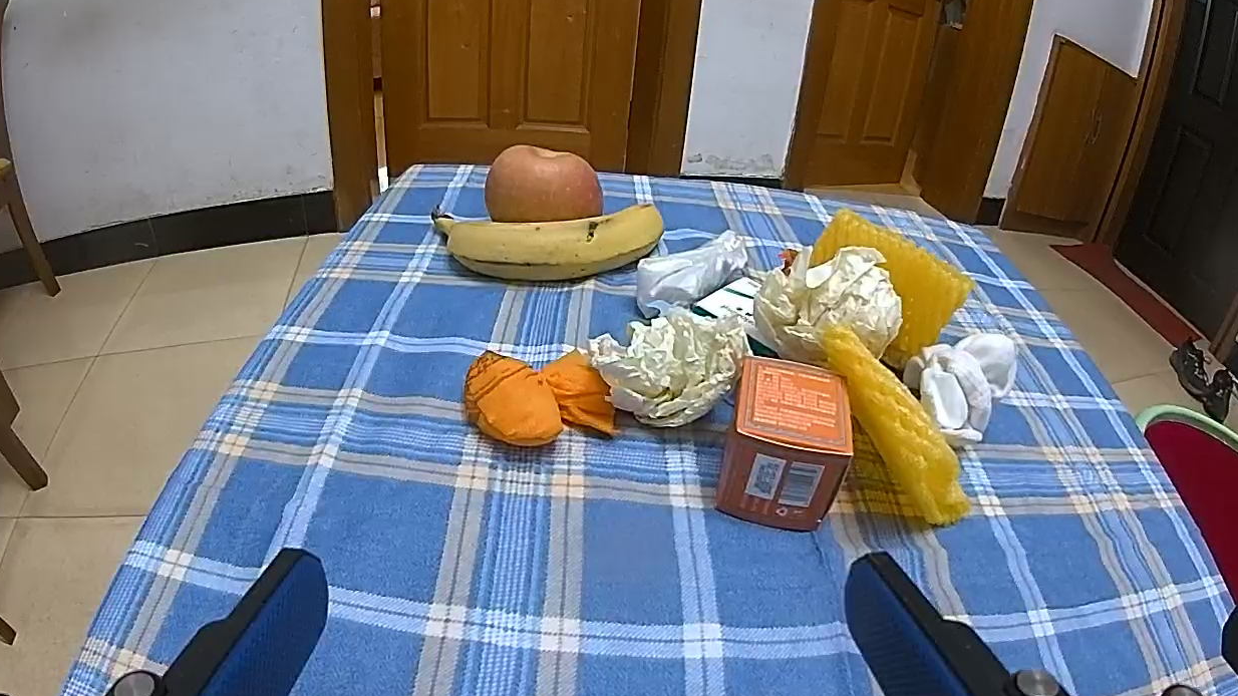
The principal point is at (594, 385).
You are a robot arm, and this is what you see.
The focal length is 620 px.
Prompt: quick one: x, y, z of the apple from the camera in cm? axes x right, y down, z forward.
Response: [-2.8, -11.7, 36.2]

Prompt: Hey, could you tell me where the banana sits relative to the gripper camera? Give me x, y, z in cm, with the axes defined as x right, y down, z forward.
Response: [-2.1, -7.5, 34.6]

